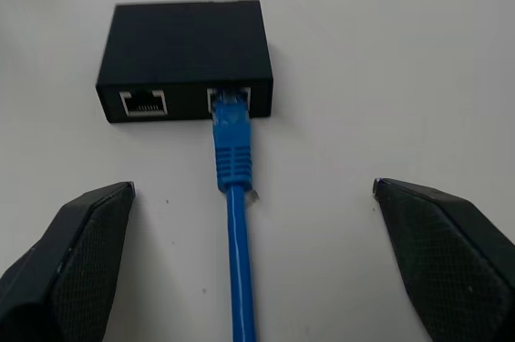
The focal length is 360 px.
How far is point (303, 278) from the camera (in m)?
0.089
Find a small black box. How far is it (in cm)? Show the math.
Pixel: (173, 53)
Opposite edges: (101, 64), (269, 58)
Size in pixels = √((269 - 101)² + (64 - 58)²) = 168 px
Real size ≈ 5.2 cm
Distance from the camera = focal length · real size / size in pixels = 360 · 5.2 / 168 = 11.1 cm
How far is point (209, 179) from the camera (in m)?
0.106
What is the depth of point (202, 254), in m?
0.093
